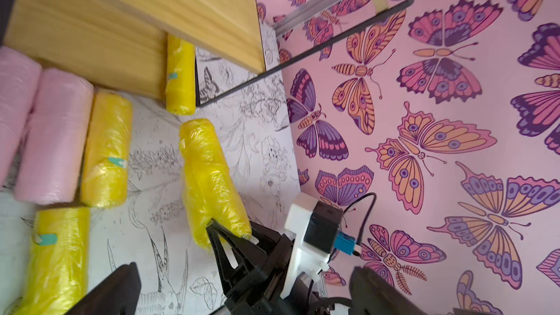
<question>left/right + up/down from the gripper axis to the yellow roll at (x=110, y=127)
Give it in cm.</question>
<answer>17.5 centimeters to the left and 2.4 centimeters down</answer>
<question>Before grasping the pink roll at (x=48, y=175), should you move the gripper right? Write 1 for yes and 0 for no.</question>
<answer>0</answer>
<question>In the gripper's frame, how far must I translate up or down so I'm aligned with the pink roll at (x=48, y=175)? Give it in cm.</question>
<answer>4.6 centimeters down</answer>
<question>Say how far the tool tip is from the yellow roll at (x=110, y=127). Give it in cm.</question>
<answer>27.7 centimeters</answer>
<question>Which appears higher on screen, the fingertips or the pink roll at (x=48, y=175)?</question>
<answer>the pink roll at (x=48, y=175)</answer>
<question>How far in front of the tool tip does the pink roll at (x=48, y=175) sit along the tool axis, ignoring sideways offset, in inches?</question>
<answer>5.6 inches</answer>
